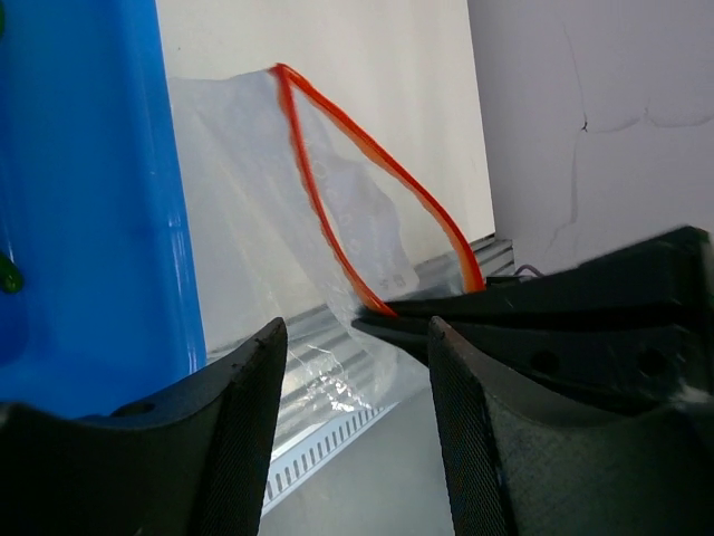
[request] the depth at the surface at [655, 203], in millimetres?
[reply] 729 mm
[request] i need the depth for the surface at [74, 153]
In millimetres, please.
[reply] 212 mm
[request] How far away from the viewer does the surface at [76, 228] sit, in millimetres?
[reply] 218 mm
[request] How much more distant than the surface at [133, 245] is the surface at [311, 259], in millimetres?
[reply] 240 mm
